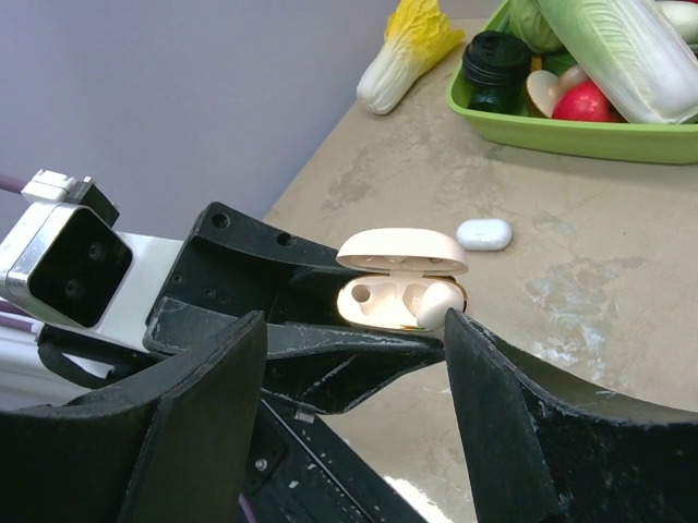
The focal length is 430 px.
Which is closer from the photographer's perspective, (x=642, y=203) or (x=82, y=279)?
(x=82, y=279)

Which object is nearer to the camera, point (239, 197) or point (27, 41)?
point (27, 41)

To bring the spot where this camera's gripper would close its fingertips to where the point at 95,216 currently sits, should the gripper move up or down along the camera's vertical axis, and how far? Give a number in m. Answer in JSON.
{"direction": "up", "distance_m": 0.039}

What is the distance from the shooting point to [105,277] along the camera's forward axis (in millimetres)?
187

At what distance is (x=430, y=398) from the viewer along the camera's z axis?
47.0 centimetres

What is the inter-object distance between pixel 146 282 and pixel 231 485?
121 mm

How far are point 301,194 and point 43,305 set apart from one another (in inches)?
24.59

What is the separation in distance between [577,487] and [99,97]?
711 mm

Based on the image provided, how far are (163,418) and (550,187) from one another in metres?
0.543

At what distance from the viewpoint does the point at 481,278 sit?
51.2cm

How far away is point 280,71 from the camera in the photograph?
747 millimetres

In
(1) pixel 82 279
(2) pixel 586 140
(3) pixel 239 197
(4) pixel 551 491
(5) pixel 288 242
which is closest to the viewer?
(4) pixel 551 491

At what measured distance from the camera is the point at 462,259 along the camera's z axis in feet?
0.523

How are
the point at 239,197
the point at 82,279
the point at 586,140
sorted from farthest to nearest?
the point at 239,197 > the point at 586,140 > the point at 82,279

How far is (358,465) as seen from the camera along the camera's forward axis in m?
0.473

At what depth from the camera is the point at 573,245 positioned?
47.5 centimetres

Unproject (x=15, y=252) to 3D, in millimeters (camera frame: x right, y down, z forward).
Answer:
(-128, -6, 158)

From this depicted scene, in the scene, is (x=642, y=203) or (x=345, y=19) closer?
(x=642, y=203)

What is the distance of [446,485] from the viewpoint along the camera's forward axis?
1.375 ft

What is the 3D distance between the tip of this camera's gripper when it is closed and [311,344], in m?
0.034

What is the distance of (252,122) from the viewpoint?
74.7 cm

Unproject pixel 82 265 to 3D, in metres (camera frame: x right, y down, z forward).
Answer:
(-0.113, -0.001, 0.174)

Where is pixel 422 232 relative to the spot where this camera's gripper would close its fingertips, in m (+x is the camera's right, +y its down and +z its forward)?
(0.026, -0.031, 0.014)

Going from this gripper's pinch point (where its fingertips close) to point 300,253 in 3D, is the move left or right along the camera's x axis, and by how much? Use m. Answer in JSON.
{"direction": "left", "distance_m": 0.025}

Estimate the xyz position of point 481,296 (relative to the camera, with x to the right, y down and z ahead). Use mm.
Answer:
(144, 34, 500)

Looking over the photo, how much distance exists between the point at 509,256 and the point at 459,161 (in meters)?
0.183

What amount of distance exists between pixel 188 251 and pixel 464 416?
145 mm
